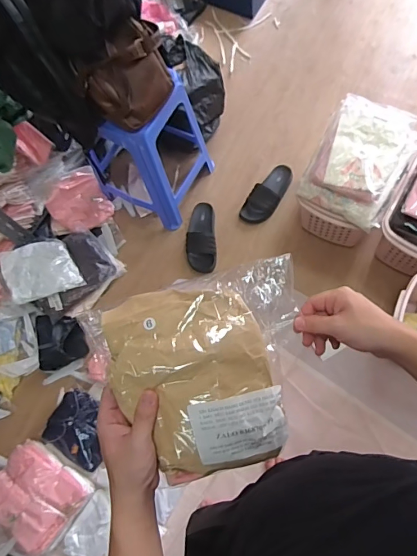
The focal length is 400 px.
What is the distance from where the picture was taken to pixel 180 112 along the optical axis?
1.496 metres

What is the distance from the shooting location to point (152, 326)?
404 mm

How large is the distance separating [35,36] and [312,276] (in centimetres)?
103.6

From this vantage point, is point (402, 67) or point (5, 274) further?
point (402, 67)

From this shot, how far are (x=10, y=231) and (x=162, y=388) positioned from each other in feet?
4.360

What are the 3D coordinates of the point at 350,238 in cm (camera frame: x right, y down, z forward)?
(53.7, -14.5, 149.7)

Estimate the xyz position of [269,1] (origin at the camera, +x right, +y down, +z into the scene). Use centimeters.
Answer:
(30.0, -126.8, 202.1)

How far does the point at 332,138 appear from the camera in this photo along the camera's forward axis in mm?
1300

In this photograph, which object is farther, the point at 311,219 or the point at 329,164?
the point at 311,219

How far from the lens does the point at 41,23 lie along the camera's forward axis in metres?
1.104

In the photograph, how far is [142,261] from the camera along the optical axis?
161.5cm

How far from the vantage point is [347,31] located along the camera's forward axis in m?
1.879

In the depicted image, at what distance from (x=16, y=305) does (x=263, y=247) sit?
930mm

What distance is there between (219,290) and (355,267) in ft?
3.838

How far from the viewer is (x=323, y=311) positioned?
471 millimetres

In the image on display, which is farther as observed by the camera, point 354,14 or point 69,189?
point 354,14

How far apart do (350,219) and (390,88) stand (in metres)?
0.837

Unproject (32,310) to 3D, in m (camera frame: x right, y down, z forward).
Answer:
(-0.637, 0.128, 1.562)

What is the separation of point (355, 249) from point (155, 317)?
1255 millimetres

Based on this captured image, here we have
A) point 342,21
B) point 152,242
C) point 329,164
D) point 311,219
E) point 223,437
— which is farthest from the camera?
point 342,21

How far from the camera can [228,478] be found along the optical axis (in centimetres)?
127.3

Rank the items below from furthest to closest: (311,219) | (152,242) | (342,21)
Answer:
(342,21), (152,242), (311,219)

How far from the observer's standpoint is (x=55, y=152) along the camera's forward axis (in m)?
1.670
